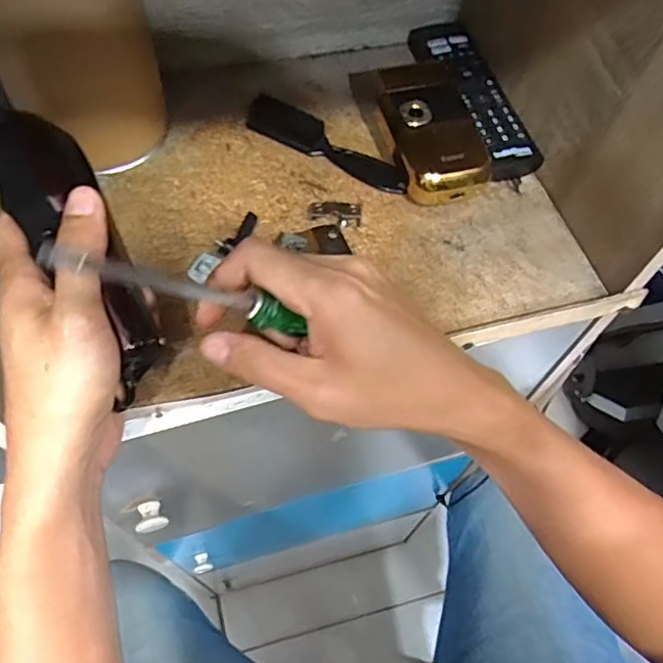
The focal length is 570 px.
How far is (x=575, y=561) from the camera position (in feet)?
1.135

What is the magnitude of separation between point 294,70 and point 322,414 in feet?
1.102

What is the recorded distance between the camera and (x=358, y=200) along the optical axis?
1.383 ft

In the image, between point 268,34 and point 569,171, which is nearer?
point 569,171

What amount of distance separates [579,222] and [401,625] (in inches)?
36.47

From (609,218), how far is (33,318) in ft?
1.131

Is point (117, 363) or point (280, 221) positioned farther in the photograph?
point (280, 221)

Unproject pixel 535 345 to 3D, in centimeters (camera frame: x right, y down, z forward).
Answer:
(34.7, 2.3, 97.6)

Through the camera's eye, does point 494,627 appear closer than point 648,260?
No

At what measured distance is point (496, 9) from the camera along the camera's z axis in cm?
43.9

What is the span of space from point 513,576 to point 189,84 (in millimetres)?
564

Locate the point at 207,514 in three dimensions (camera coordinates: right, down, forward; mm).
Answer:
(-206, 302, 950)

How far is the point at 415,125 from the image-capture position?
1.363 feet

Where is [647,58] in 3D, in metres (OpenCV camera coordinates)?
(0.175, -0.151, 0.318)

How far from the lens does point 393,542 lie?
1117 mm

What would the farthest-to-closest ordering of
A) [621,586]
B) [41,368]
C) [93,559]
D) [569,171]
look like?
1. [569,171]
2. [621,586]
3. [93,559]
4. [41,368]

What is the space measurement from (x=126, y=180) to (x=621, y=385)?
108.6cm

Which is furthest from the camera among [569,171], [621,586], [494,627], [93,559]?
[494,627]

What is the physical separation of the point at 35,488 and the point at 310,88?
14.48 inches

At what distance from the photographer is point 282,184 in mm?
427

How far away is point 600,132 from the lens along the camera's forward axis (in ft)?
1.200

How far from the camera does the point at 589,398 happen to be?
1.236 metres

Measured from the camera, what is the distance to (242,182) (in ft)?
1.394
